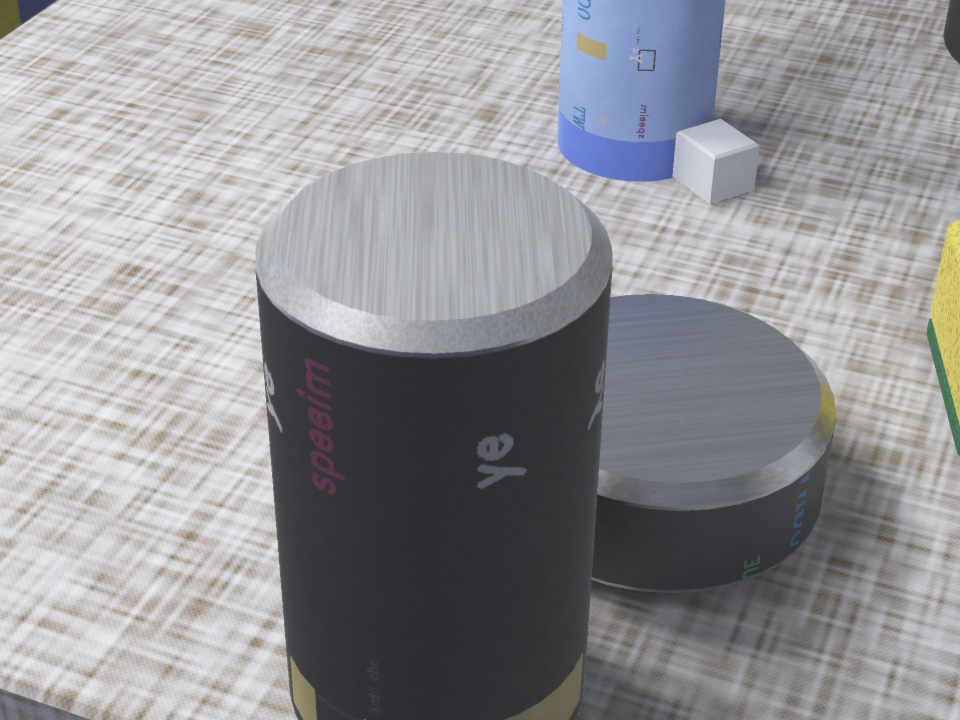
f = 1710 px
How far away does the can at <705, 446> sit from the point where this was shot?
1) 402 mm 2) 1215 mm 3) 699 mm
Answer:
1
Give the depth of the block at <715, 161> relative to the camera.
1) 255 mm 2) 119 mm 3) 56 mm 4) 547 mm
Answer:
4
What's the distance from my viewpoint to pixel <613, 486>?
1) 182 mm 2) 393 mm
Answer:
2
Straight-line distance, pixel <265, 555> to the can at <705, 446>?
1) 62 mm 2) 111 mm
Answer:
2
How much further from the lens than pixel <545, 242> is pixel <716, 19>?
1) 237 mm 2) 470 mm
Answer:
1
